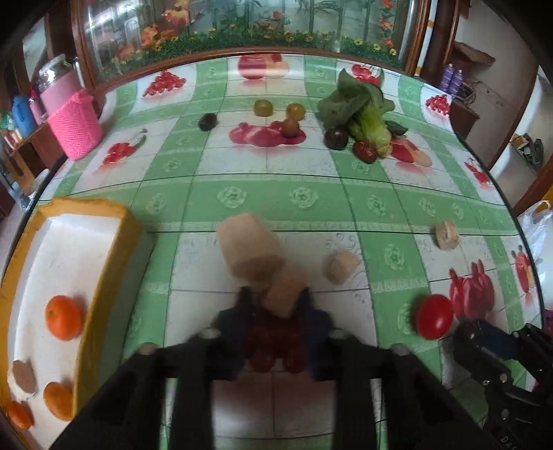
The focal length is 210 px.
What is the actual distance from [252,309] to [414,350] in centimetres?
11.7

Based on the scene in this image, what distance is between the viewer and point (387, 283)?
135 mm

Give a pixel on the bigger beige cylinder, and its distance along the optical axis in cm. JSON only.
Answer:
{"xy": [250, 248], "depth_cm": 11.4}

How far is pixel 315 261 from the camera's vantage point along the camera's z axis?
0.142 meters

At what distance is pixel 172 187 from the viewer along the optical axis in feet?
0.573

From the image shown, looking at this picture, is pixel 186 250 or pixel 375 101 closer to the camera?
pixel 186 250

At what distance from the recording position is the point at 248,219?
12.1 cm

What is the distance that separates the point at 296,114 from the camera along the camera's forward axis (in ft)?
0.763

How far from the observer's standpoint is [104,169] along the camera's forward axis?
7.70 inches

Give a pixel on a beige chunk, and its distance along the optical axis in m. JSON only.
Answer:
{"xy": [284, 293], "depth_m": 0.111}

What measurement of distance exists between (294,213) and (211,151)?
0.116 meters

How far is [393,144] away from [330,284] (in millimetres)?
225

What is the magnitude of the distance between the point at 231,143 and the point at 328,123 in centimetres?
12.0

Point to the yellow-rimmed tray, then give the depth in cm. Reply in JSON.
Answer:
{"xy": [129, 242], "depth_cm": 10.7}

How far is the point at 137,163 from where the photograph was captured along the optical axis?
0.646 feet

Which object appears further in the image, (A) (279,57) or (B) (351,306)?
(A) (279,57)

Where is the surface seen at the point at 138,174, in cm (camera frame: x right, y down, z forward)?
(-14.3, -6.8, 18.6)

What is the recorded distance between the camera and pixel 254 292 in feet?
0.421

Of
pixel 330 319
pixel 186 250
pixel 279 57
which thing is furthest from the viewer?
pixel 279 57

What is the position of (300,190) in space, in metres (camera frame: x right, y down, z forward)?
(0.023, -0.041, 0.175)
